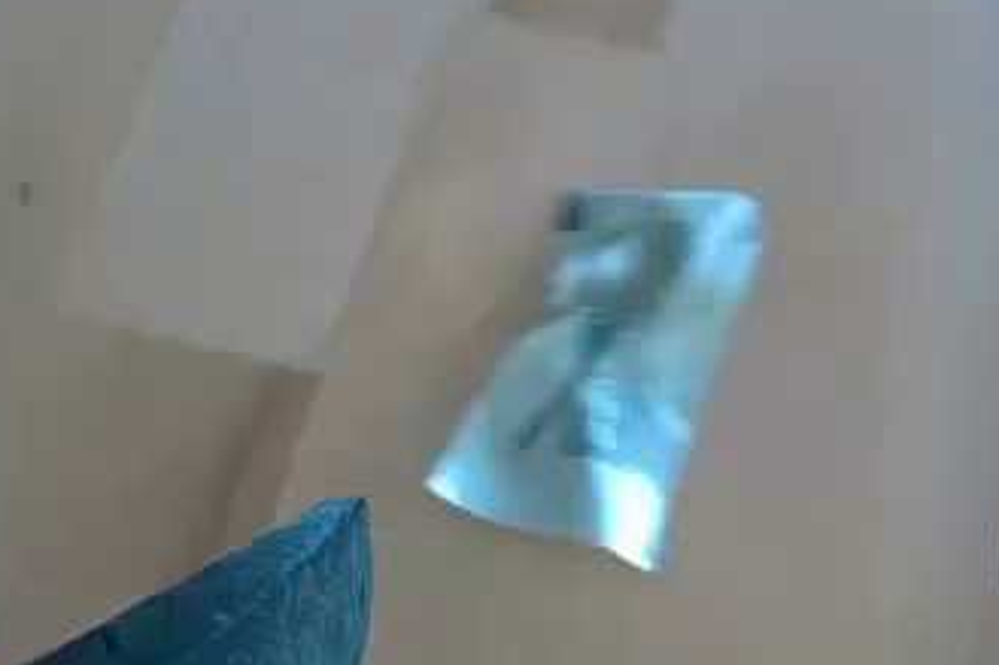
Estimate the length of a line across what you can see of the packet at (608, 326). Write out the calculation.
Physical size ~ 5.8 cm
Opposite edges: (540, 529), (655, 189)
Apparent size = sqrt((655 - 540)**2 + (529 - 189)**2) = 359 px
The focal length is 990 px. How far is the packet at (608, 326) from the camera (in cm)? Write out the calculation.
Distance from the camera = focal length * physical size / apparent size = 990 * 5.8 / 359 = 16.0 cm
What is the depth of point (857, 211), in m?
0.17
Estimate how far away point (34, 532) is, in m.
0.14
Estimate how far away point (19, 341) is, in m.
0.15
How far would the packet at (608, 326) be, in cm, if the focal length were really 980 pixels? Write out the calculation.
Distance from the camera = focal length * physical size / apparent size = 980 * 5.8 / 359 = 15.8 cm
